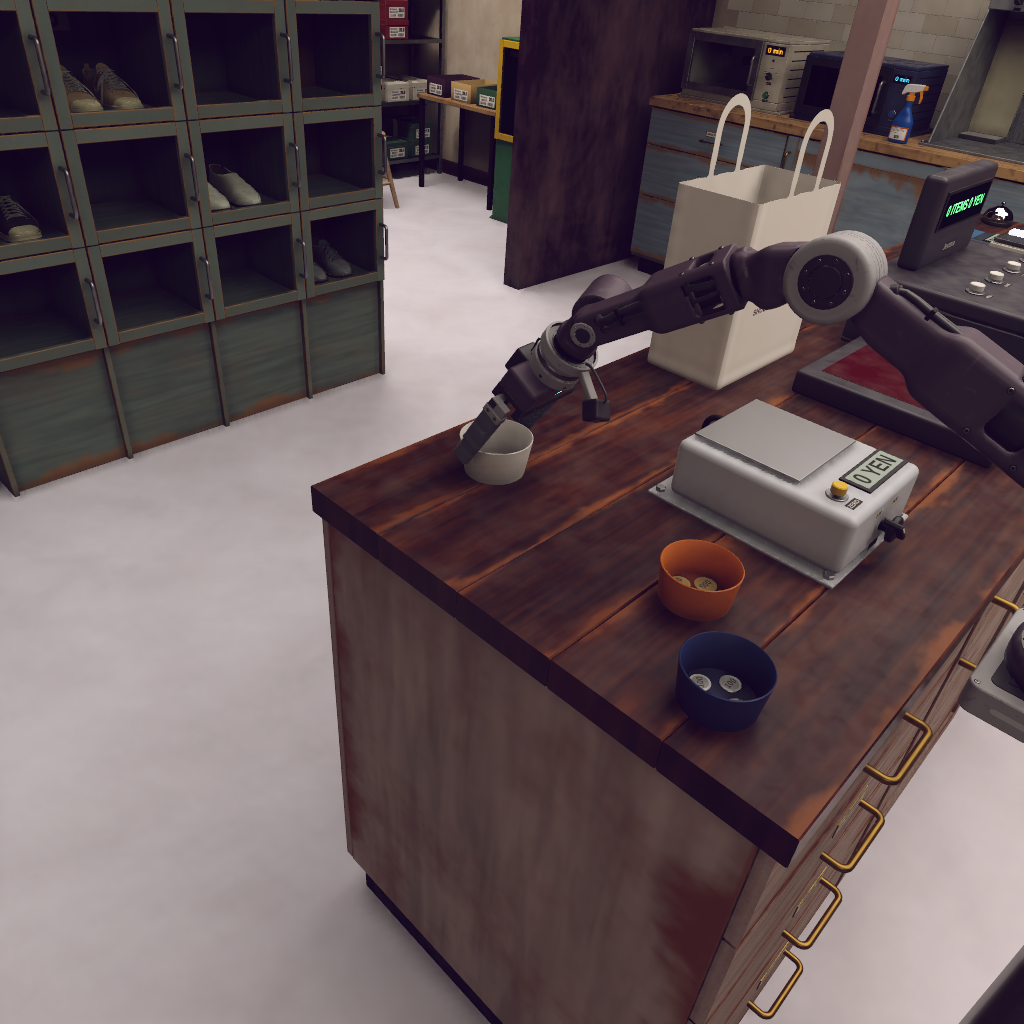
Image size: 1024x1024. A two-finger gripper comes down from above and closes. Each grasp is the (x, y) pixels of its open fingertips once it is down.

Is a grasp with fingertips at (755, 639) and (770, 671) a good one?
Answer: No

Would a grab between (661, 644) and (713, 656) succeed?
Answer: No

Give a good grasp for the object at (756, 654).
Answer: [[670, 700], [769, 719]]

